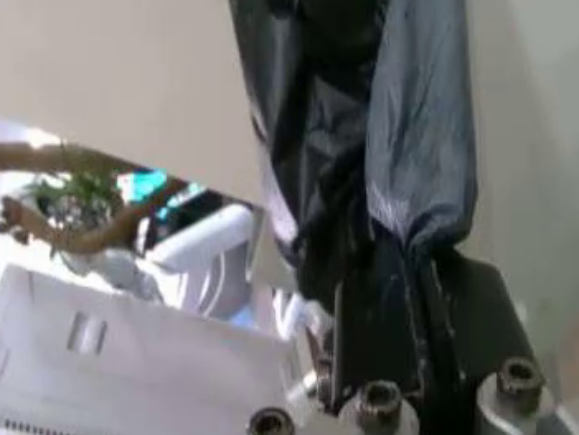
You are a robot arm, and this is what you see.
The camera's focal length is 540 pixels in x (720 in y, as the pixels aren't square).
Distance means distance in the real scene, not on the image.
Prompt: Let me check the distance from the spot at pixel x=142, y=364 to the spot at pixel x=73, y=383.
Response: 0.16 metres

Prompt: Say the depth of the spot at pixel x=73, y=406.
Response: 1.27 metres

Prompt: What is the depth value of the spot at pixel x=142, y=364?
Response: 1.35 metres

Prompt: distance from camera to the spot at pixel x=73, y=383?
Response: 1.29 metres

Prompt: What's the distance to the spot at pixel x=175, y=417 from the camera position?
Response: 1.32 metres

